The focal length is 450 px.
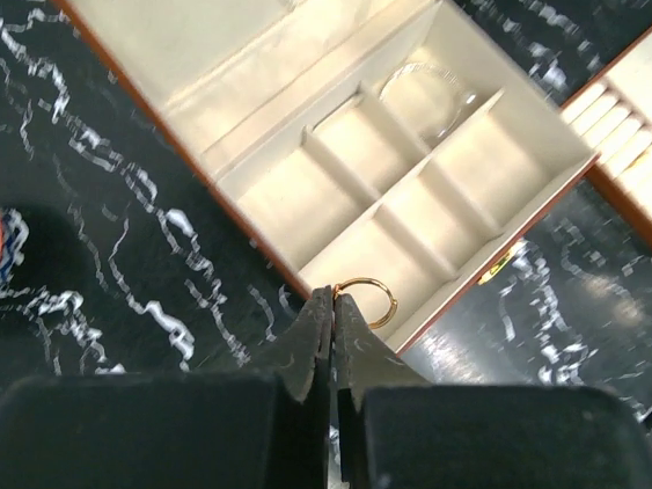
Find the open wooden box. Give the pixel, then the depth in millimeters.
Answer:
(259, 210), 360 millimeters

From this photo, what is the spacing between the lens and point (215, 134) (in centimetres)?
30.6

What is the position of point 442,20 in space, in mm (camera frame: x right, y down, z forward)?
(92, -176, 349)

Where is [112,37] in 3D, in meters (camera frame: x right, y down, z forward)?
(-0.101, -0.098, 0.214)

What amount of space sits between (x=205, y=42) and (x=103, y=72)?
0.177 meters

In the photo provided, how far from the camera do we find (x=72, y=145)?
1.210ft

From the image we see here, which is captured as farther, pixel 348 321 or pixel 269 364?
pixel 348 321

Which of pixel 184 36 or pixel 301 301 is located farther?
pixel 184 36

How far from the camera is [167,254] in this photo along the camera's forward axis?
1.172 feet

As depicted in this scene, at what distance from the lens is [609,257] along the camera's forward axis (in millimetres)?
371

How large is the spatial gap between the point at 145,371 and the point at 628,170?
417mm

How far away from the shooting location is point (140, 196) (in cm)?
36.4

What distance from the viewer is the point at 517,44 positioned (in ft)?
1.310

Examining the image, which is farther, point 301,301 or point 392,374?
point 301,301

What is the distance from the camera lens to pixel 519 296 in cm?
36.3

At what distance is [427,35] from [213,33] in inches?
7.89

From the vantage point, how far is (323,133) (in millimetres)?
371

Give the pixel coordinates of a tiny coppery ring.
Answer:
(367, 298)

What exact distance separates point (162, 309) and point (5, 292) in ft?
0.390
